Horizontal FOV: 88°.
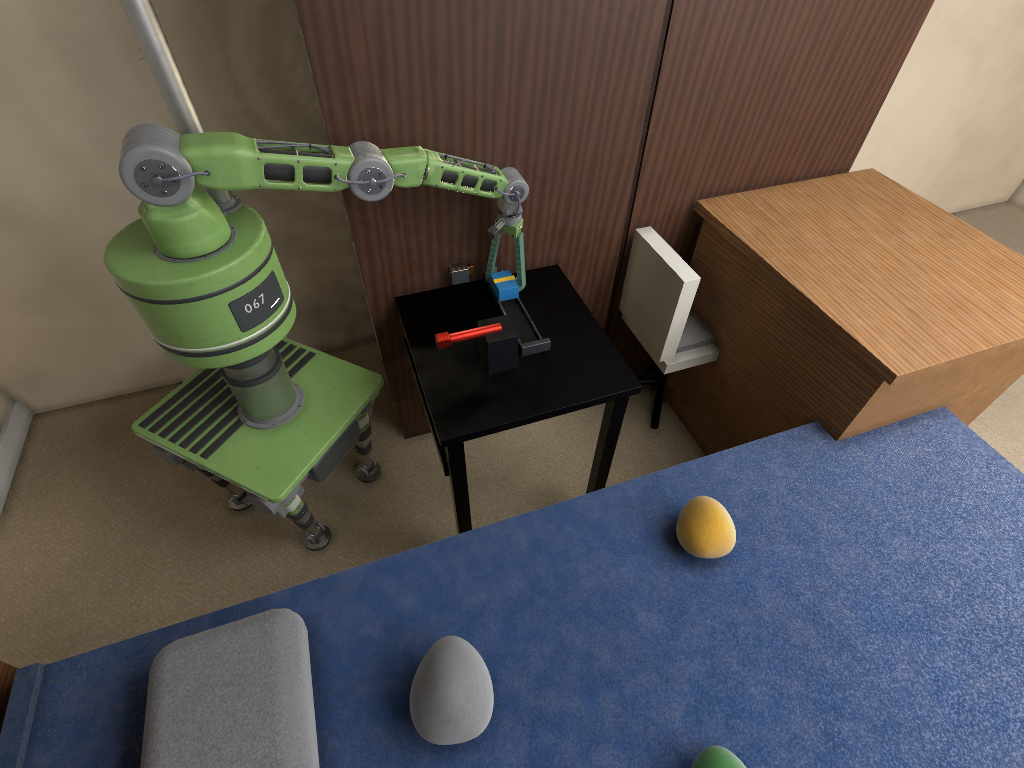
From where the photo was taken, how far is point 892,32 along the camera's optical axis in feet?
5.207

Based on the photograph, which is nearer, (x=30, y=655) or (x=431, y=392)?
(x=431, y=392)

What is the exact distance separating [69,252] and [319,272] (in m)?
0.838

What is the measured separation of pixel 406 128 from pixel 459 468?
885 mm

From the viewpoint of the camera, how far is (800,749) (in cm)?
100.9

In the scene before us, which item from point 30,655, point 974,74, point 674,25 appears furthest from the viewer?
point 974,74

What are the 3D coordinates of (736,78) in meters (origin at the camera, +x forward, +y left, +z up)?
(1.521, -0.649, 0.883)

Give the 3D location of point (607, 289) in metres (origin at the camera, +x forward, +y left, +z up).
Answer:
(1.958, -0.355, 0.352)

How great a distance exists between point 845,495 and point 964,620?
0.341 metres

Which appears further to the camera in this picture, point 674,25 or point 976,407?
point 976,407

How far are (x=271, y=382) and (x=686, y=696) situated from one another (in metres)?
1.295

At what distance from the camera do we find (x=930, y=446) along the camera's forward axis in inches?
58.75

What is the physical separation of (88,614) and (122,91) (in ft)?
5.432

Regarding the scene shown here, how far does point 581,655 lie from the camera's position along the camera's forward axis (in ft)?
3.661

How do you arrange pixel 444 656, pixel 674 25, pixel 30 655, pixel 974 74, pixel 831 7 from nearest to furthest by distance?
pixel 444 656
pixel 674 25
pixel 831 7
pixel 30 655
pixel 974 74

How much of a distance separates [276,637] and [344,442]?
28.76 inches

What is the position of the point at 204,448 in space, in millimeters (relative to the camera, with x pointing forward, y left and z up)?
(1537, 898, -188)

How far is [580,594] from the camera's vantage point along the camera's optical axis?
3.944ft

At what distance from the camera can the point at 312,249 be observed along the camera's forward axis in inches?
85.11

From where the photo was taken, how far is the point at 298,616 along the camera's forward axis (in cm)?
108.1

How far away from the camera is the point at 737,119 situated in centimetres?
162.1

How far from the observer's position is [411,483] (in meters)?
2.059
